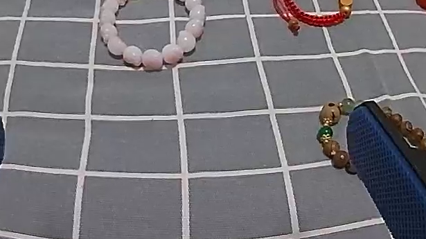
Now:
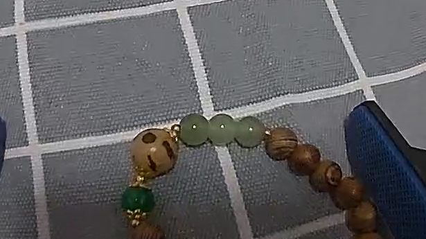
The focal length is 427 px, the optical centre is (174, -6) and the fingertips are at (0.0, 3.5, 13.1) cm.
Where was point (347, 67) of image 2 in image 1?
[411, 88]
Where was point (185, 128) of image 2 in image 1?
[345, 105]
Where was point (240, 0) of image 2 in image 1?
[361, 55]
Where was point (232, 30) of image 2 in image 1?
[359, 68]
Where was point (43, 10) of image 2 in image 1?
[269, 52]
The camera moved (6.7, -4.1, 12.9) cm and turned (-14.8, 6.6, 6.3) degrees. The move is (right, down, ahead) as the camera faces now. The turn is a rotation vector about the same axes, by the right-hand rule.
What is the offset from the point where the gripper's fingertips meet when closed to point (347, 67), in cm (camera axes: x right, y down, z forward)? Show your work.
Match in image 1: (411, 88)
Lens distortion: too large to triangulate
Depth ≈ 12.0 cm
Right of the camera ≈ 5.2 cm
Down from the camera ≈ 2.2 cm
Offset = (right, down, depth) - fingertips = (5.2, 2.2, 12.0) - (0.0, 3.5, 13.1) = (5.2, -1.3, -1.1) cm
If I closed now, would that point be between the fingertips? no
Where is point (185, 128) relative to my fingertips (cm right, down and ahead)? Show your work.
Match in image 1: (345, 105)
Lens distortion: large, but it mostly cancels out here
With the camera's turn undone = (345, 105) rotated by (14.8, -6.6, -6.3) degrees = (291, -25)
Shift in y = -25 - 128 = -153 px
Pixels from centre = -25 - (-6) = -19 px
Depth = (focal length * move down - pixels from centre * move ahead) / shift = (427 * (-4.1) - (-19) * 12.9) / (-153) = (-1750.7 - (-245.1)) / (-153) = -1505.6 / (-153) = 9.8 cm
Right of the camera = (x - centre x) * depth / focal length = (185 - 174) * 9.8 / 427 = 0.3 cm
Down from the camera = (y - centre y) * depth / focal length = (128 - (-6)) * 9.8 / 427 = 3.1 cm
Offset = (right, down, depth) - fingertips = (0.3, 3.1, 9.8) - (0.0, 3.5, 13.1) = (0.3, -0.4, -3.3) cm
If I closed now, would that point be between the fingertips? maybe
